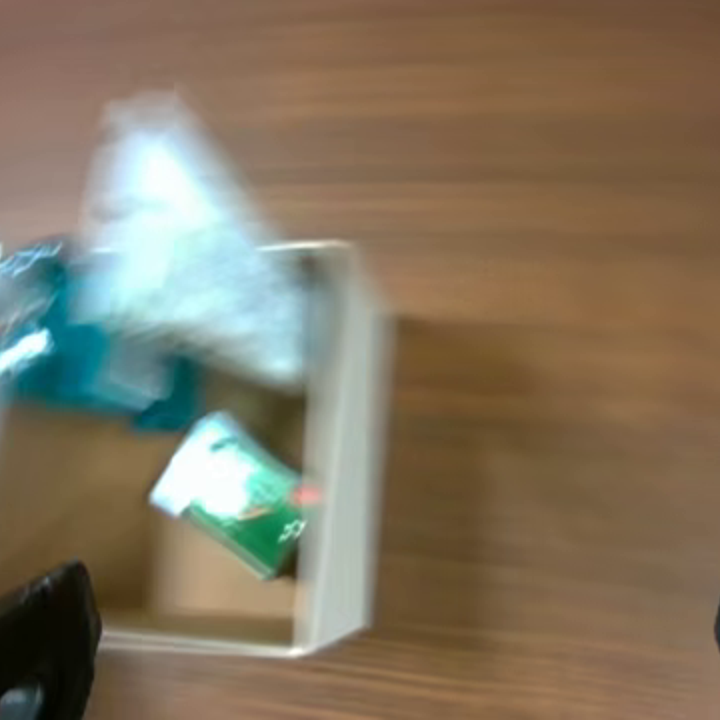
Measured across, the green soap packet comes to 5.3 centimeters.
Along the camera's viewing axis, the white squeeze tube is 23.1 centimeters out.
The image puts the green soap packet at a depth of 36.4 centimeters.
